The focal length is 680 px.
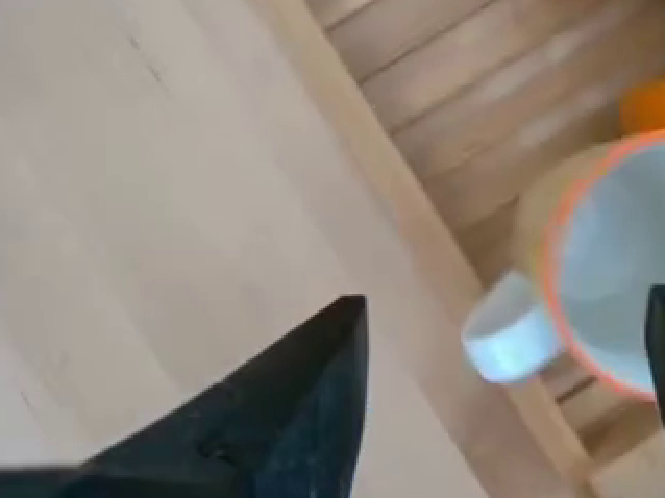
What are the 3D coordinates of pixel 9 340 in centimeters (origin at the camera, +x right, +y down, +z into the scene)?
(-13.8, 3.9, 31.9)

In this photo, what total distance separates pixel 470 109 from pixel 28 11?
0.192 meters

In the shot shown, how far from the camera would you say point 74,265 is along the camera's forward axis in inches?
12.33

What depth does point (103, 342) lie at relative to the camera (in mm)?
316

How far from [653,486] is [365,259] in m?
0.161

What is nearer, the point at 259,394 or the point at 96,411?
the point at 259,394

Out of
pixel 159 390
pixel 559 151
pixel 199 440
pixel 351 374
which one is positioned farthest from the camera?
pixel 159 390

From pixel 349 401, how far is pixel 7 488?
5.7 cm

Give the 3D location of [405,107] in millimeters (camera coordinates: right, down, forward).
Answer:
(32, -61, 289)

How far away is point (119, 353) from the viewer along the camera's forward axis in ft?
1.037

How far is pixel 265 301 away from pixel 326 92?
0.313 ft

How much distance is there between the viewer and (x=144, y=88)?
30.2 cm

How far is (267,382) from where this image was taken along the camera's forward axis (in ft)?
0.250

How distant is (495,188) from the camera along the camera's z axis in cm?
29.0

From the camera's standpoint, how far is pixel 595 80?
0.920 ft

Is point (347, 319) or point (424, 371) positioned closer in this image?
point (347, 319)

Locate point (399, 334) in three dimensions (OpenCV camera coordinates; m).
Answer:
(0.031, 0.038, 0.305)

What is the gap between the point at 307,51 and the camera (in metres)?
0.281

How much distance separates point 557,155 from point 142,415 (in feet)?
0.713

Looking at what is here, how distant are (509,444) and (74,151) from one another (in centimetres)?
23.3

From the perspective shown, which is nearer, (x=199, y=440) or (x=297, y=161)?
(x=199, y=440)

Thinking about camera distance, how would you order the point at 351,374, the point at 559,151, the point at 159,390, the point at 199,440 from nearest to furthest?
1. the point at 199,440
2. the point at 351,374
3. the point at 559,151
4. the point at 159,390

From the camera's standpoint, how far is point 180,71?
0.300 meters
